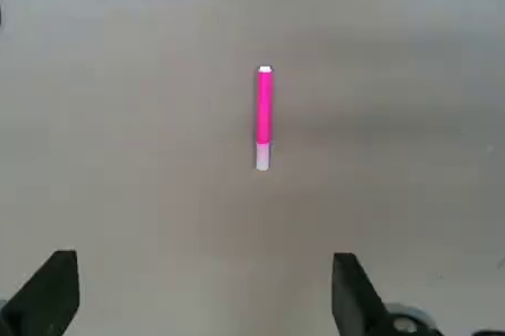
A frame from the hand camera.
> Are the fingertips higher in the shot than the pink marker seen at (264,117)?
no
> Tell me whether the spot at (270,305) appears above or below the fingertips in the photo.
below
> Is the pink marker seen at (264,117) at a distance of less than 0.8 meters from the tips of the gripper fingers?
yes
